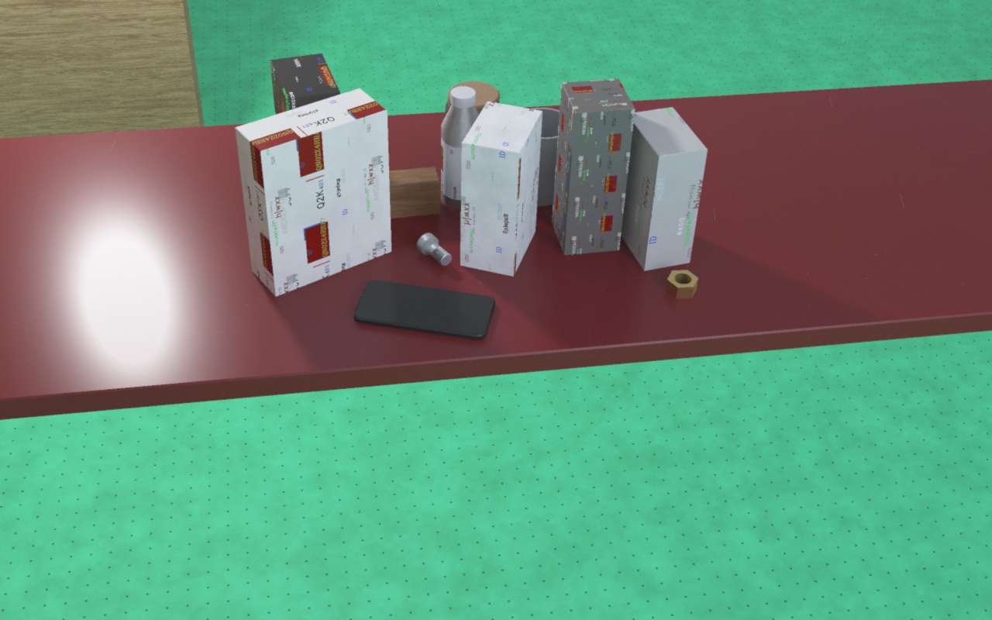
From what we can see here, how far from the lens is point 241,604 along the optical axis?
2.141m

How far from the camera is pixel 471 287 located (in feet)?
4.826

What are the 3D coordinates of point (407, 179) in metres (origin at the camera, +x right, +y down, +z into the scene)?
(-0.109, -0.160, 1.552)

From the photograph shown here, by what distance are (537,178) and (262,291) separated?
1.146 ft

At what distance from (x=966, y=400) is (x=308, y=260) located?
5.428 ft

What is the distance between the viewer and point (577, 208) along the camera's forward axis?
4.864ft

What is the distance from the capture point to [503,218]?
1.441 m

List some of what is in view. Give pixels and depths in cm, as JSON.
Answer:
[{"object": "box", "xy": [663, 189], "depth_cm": 143.4}]

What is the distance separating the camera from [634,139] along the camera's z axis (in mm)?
1463

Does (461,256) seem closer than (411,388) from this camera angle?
Yes

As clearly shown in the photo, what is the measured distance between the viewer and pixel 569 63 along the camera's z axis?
364.3 centimetres

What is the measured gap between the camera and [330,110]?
1.392 m

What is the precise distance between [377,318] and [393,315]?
18mm

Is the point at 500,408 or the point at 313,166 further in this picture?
the point at 500,408

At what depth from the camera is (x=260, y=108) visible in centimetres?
339.7

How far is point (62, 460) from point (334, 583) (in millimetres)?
606

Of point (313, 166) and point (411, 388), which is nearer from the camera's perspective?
point (313, 166)

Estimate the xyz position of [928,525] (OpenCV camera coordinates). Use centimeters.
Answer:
(79.4, 39.5, 232.1)
